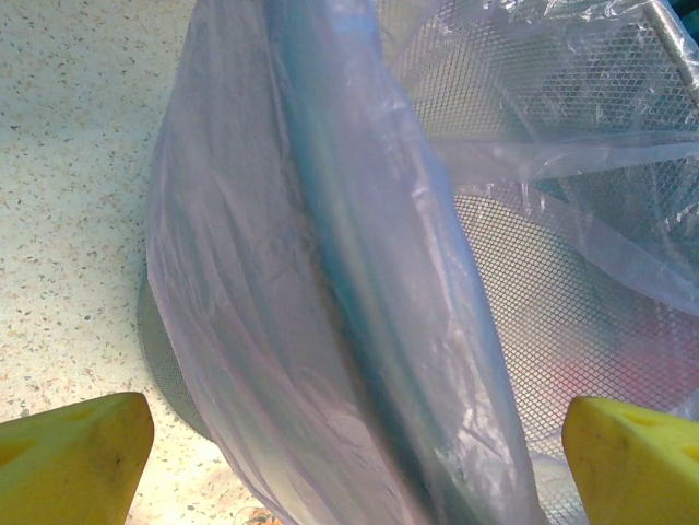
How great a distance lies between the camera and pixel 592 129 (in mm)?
239

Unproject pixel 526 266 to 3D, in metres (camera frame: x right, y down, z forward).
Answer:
(0.115, 0.003, 0.275)

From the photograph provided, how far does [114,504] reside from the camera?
8.1 centimetres

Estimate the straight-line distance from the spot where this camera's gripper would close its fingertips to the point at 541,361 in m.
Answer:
0.202

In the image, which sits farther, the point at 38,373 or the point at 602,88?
the point at 38,373

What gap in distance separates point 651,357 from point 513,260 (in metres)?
0.093

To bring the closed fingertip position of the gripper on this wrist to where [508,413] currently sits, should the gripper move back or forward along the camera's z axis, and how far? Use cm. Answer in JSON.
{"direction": "back", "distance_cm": 1.7}

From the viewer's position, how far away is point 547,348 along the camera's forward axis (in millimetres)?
257

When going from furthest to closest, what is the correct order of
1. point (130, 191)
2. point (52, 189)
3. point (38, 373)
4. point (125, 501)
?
point (130, 191), point (52, 189), point (38, 373), point (125, 501)

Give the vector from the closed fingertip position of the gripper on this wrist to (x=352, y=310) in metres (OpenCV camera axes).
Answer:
(-0.001, -0.026, -0.019)

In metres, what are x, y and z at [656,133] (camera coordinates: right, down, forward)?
(0.163, -0.068, 0.223)

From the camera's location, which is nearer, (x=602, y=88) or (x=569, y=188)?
(x=602, y=88)

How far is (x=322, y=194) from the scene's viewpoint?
0.074 m

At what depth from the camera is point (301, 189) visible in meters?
0.076

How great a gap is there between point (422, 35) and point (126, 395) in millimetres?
226

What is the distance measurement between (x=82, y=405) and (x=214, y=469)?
0.245 meters

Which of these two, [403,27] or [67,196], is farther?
[67,196]

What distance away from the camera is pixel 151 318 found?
0.933 ft

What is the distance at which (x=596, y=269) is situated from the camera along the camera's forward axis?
252mm

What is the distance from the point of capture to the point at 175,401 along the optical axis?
0.916 ft

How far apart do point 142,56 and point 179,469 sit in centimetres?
31.9

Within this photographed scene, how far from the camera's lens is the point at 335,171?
74 mm

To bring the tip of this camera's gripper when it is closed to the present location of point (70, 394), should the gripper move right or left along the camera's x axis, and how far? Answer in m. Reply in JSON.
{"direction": "left", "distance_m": 0.174}

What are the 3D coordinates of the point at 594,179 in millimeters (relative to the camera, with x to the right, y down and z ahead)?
(146, -49, 250)

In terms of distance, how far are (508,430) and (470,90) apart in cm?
22.6

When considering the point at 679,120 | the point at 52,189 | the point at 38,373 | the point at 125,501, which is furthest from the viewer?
the point at 52,189

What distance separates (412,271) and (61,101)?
0.336 metres
